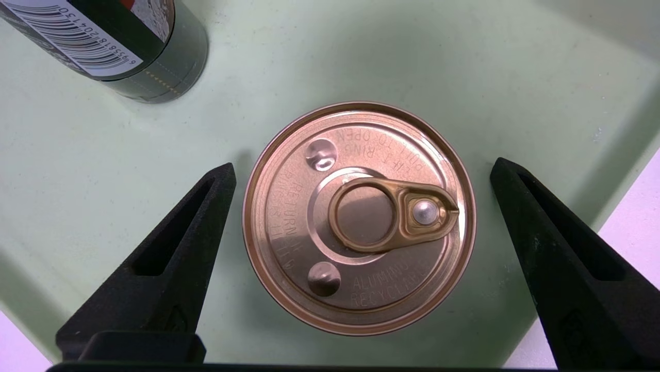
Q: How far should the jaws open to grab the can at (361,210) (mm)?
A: 72 mm.
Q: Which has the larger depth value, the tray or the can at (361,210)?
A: The tray.
